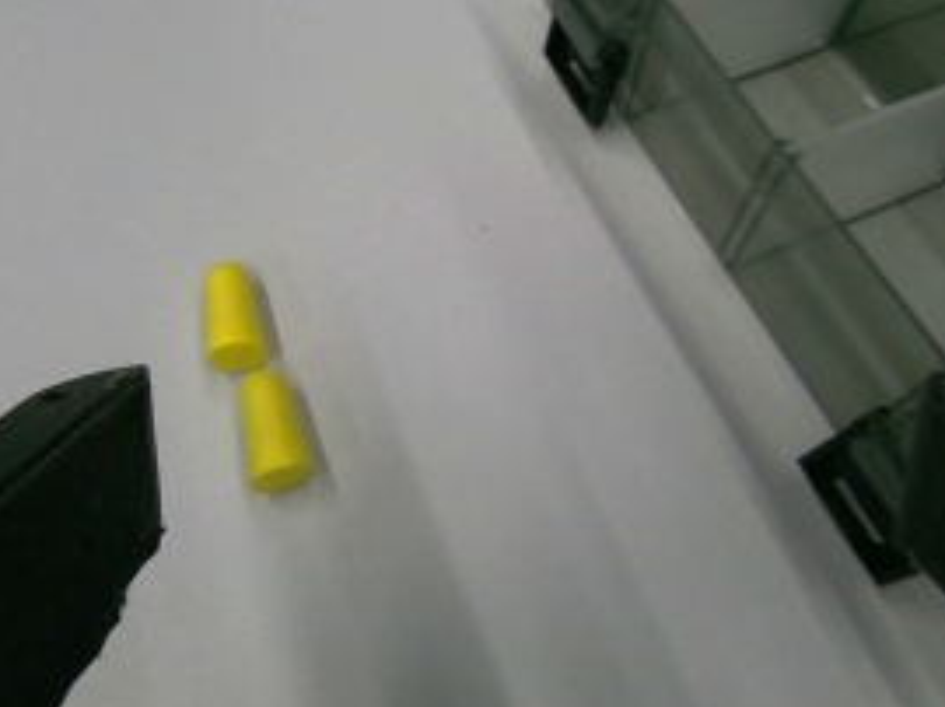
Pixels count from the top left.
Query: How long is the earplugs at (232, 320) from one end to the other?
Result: It measures roughly 0.025 m.
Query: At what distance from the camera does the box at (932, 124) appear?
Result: Around 0.152 m.
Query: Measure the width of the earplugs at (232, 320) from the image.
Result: My estimate is 0.012 m.
